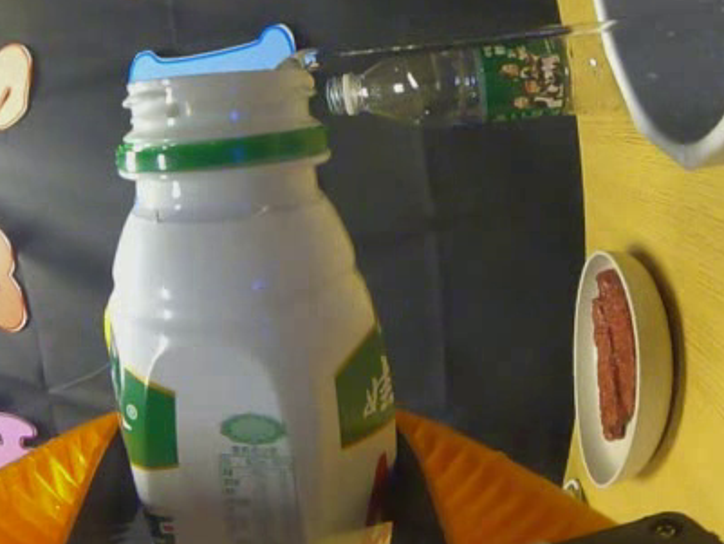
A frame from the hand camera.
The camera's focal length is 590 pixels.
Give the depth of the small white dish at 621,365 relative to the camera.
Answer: 380 mm
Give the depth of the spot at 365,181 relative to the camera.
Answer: 772 mm
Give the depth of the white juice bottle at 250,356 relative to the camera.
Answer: 91 mm
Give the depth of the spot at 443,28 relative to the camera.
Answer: 723 mm
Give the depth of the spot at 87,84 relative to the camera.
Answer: 871 mm
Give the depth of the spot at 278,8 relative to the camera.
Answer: 772 mm
